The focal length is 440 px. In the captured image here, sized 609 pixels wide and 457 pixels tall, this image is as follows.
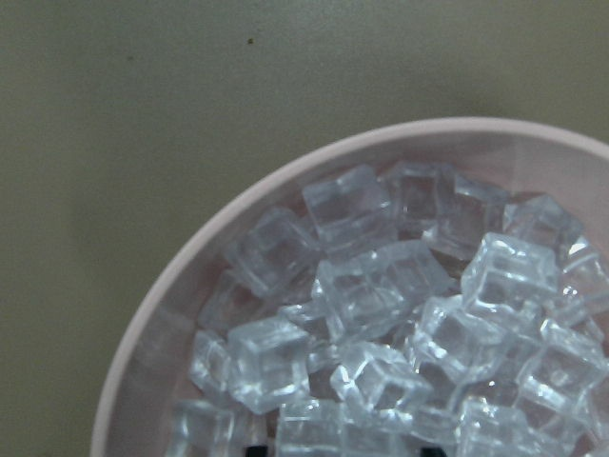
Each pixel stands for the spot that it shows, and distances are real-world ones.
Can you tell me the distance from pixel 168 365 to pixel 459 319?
0.341 ft

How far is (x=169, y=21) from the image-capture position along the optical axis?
0.20 metres

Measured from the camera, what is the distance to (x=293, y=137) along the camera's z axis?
207 millimetres

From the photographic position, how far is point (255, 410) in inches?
6.02

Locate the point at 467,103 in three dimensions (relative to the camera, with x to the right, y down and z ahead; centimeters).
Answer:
(7.7, -5.9, 21.0)

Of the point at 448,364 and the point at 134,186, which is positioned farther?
the point at 134,186

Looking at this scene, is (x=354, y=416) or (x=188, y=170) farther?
(x=188, y=170)

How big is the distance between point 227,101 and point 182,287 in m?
0.10

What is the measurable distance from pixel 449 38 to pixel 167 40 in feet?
0.43

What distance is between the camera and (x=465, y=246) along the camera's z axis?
16.1cm

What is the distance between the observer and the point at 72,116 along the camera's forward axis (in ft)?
0.66

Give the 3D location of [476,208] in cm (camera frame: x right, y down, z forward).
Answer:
(6.1, -0.7, 15.8)

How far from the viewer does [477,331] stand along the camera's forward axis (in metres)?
0.15

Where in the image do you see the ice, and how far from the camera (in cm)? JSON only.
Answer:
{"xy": [382, 314], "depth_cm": 15.6}

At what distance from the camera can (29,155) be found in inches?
7.91

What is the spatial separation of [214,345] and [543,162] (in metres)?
0.13

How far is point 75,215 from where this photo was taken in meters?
0.20

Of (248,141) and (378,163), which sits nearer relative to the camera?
(378,163)
